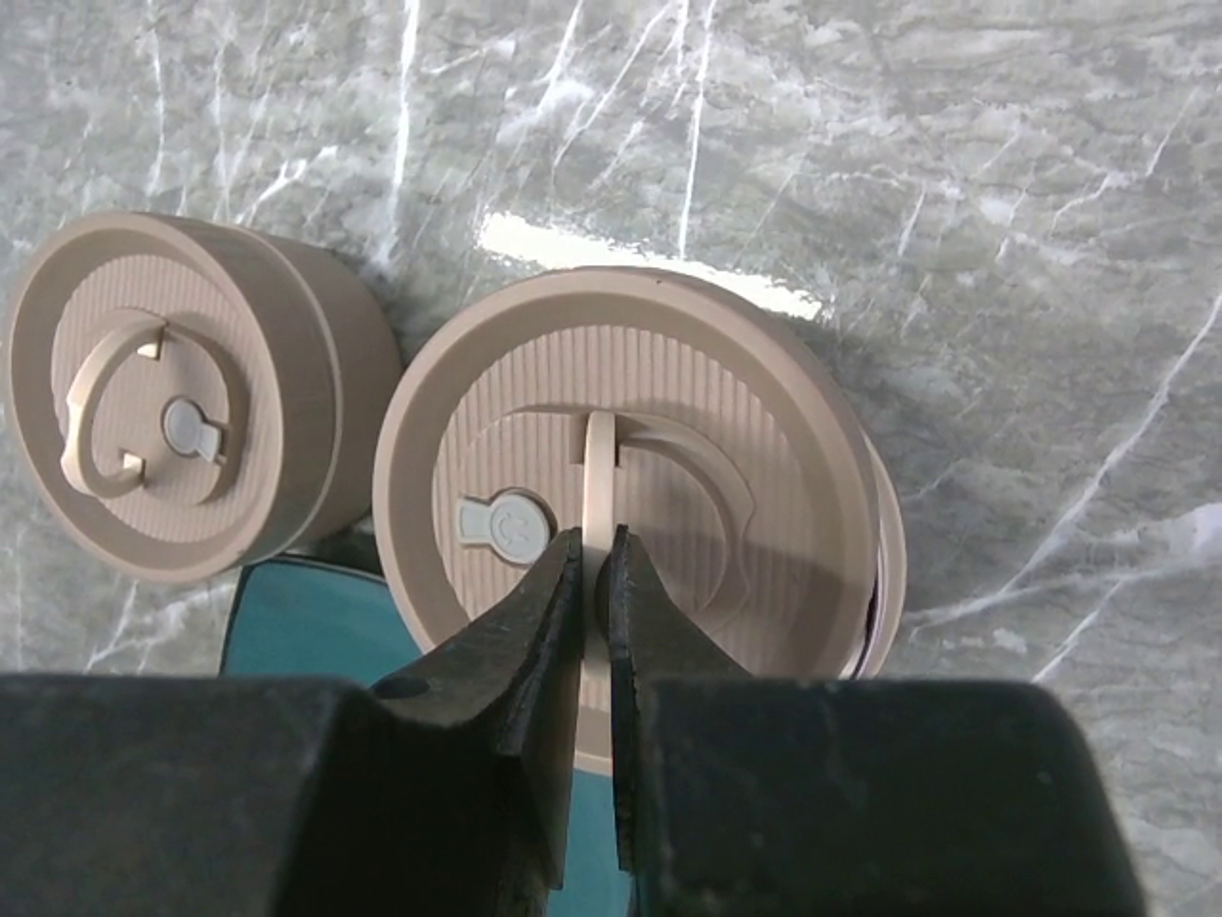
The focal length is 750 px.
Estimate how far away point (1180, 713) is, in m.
0.193
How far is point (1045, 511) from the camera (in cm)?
20.0
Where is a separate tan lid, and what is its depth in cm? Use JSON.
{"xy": [592, 400], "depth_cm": 16.1}
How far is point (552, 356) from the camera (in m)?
0.163
